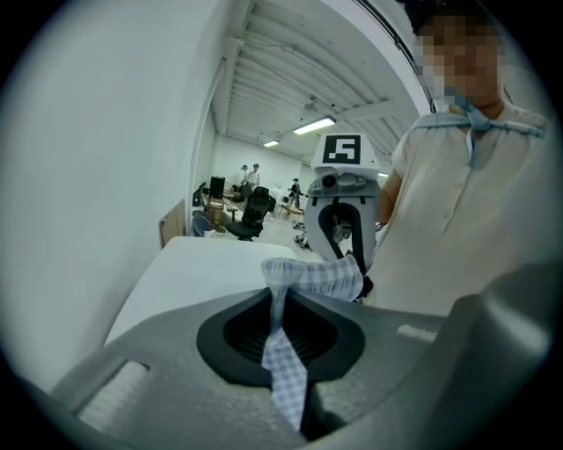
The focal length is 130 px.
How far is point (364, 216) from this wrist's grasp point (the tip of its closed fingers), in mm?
121

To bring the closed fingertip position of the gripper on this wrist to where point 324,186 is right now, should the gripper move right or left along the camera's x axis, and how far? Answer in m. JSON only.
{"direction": "right", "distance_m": 0.053}

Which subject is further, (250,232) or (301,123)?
(301,123)

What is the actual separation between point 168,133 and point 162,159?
168 mm

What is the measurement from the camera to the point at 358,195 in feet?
0.526

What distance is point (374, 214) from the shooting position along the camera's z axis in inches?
5.66

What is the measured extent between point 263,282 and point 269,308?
0.385m

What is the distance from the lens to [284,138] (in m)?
3.814

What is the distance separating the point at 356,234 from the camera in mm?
141

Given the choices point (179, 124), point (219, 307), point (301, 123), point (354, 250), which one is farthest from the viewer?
point (301, 123)

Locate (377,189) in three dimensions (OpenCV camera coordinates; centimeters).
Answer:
(13.6, -4.6, 15.5)

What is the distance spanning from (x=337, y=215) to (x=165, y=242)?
103.8cm

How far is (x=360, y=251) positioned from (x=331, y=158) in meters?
0.127

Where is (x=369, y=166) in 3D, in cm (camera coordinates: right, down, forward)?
(11.5, -7.2, 14.3)

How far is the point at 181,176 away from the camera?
3.345 feet

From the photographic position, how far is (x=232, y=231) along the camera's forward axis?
211.0 centimetres

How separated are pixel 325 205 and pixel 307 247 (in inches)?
124.68

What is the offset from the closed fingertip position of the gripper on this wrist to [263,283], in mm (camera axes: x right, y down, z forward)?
(-62, 162, 338)

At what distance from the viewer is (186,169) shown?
1115 millimetres

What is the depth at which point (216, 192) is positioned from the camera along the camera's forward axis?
3.428 m

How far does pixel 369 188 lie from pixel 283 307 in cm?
17.8

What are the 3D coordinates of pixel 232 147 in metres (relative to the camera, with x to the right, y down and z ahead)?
(-1.668, -2.771, 4.326)

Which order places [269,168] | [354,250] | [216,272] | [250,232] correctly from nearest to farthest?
[354,250] → [216,272] → [250,232] → [269,168]

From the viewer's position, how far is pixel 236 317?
0.064 metres

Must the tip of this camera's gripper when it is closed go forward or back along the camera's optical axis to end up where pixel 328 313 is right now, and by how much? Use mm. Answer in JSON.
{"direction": "back", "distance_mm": 45}

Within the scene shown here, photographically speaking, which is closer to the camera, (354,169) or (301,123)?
(354,169)

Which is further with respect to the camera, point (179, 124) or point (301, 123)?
point (301, 123)
